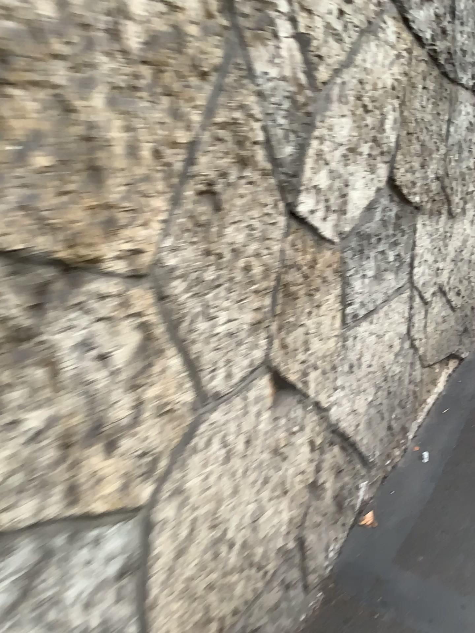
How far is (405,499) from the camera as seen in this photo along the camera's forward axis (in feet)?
5.58

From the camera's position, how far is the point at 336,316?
1296 mm

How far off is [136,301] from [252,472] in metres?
0.52

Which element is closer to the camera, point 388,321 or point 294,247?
point 294,247

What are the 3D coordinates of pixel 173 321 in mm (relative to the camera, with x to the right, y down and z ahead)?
(-98, 18, 816)

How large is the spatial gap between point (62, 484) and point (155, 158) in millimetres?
456

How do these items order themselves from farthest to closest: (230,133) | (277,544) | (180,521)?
1. (277,544)
2. (180,521)
3. (230,133)

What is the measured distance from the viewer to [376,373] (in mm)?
1588

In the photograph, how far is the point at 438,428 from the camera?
200 cm

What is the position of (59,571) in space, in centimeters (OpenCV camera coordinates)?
(-24, 35, 71)

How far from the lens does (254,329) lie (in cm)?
100

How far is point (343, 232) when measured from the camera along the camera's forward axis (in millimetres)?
1253

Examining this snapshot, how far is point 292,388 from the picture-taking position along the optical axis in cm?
117

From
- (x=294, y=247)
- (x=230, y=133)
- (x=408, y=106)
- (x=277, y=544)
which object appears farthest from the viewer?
(x=408, y=106)

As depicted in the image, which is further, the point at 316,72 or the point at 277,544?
the point at 277,544

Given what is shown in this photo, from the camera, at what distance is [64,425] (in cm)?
68

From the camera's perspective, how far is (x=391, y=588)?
1438 mm

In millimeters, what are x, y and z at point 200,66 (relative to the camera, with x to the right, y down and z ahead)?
(-53, -358, 773)

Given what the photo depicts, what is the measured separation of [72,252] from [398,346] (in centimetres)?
130

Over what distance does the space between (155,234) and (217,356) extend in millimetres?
273

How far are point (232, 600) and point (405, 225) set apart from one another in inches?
44.5

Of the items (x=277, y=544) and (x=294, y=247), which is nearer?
(x=294, y=247)

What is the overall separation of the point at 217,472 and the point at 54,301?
0.50 metres
